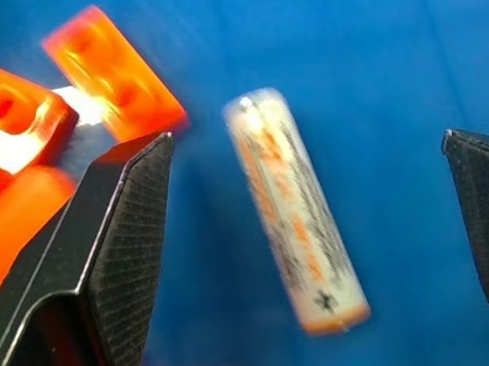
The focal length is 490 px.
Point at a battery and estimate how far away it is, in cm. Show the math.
Position in the image: (295, 208)
Edge pixels: (262, 225), (325, 200)
Size in pixels = √((325 - 262)² + (225 - 200)²) = 68 px
Physical size ≈ 1.5 cm
Depth = focal length · physical size / size in pixels = 490 · 1.5 / 68 = 10.8 cm
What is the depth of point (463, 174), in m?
0.095
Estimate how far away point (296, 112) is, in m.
0.125
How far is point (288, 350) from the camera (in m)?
0.107
